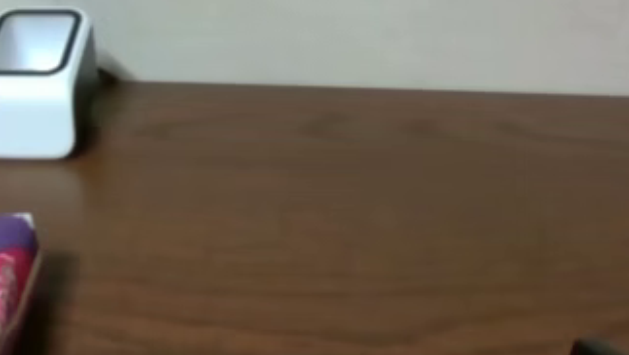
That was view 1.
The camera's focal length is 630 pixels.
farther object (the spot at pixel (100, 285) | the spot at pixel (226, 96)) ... The spot at pixel (226, 96).
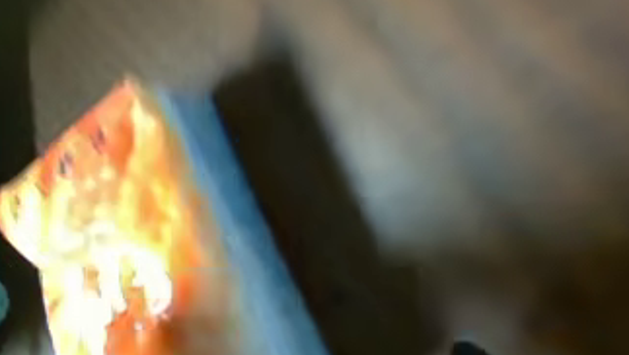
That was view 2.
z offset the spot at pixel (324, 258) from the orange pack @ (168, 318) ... 0.9 inches.
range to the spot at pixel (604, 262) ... 4.1 inches.
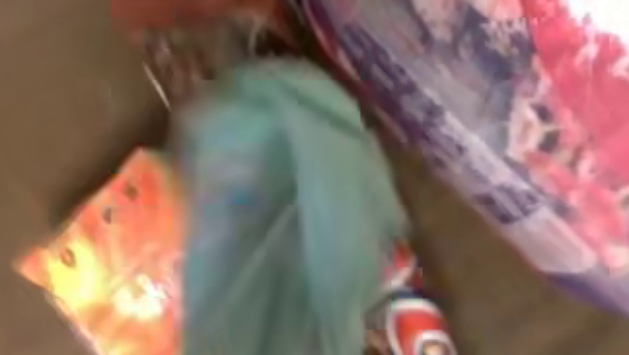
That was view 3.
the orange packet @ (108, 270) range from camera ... 6.2 inches.
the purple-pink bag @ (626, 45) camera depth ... 5.3 inches.
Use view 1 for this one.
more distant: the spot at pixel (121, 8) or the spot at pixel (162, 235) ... The spot at pixel (121, 8).
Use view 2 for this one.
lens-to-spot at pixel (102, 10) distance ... 5.7 inches.
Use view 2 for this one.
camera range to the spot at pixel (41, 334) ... 6.2 inches.
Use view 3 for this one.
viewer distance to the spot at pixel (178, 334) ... 6.1 inches.
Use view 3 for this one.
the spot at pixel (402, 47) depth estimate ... 5.4 inches.
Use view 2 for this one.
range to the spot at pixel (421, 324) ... 4.6 inches.
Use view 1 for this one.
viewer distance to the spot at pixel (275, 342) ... 12.9 inches.
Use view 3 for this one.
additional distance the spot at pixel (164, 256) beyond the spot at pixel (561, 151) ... 0.8 inches.
